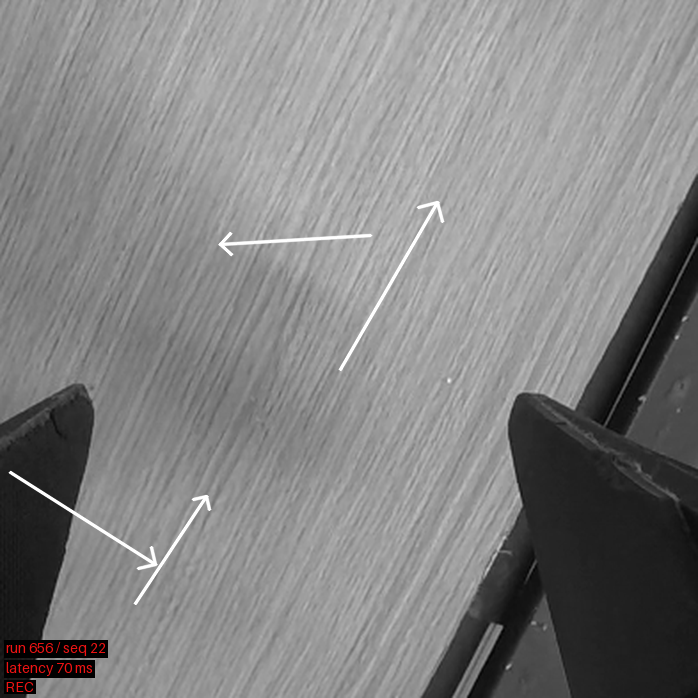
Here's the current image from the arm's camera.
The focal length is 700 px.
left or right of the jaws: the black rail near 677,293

Right.

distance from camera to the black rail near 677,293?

About 11.4 in.

